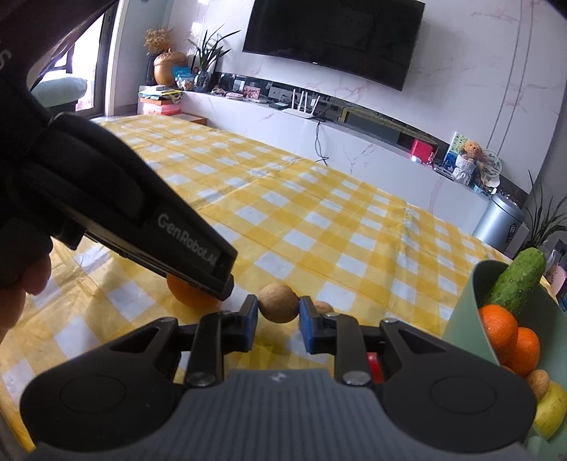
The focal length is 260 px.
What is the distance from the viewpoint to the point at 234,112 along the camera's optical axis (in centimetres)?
176.6

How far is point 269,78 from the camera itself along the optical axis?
179.1 cm

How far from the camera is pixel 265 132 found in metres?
1.737

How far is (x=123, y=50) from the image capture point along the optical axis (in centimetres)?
174.7

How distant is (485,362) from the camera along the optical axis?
0.051 metres

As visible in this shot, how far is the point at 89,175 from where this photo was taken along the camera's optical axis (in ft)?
0.149

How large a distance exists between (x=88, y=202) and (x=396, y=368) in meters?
0.090

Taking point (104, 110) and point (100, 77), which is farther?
point (104, 110)

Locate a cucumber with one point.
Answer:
(521, 280)

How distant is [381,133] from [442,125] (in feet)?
1.484

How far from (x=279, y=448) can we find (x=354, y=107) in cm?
195.8

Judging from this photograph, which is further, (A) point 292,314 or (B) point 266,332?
(B) point 266,332

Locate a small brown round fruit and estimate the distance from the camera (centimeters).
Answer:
(278,307), 13.9 centimeters

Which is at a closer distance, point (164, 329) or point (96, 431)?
point (96, 431)

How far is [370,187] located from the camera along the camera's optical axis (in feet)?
1.583

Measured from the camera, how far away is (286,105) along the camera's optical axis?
173.1 centimetres

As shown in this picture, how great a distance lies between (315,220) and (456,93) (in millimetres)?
1734

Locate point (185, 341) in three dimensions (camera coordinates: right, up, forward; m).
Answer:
(-0.034, -0.037, 0.087)

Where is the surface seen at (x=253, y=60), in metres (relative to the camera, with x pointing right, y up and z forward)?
(-0.202, 1.415, 1.757)
